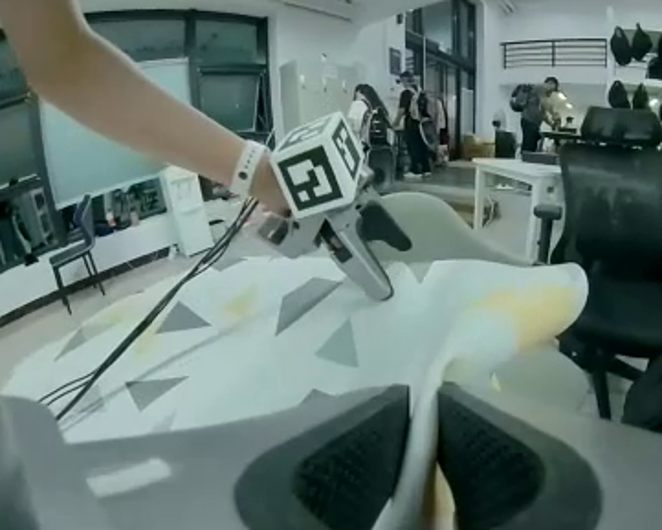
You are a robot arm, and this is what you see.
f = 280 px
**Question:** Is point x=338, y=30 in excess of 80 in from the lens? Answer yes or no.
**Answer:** Yes

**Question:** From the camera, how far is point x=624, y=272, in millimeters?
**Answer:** Roughly 688 mm

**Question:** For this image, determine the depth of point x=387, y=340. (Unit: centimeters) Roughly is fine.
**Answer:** Roughly 22 cm

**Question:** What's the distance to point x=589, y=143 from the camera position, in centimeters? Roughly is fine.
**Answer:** Roughly 76 cm

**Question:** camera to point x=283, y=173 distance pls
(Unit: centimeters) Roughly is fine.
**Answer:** Roughly 27 cm

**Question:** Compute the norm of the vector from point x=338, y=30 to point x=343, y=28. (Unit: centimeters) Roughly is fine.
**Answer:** Roughly 11 cm

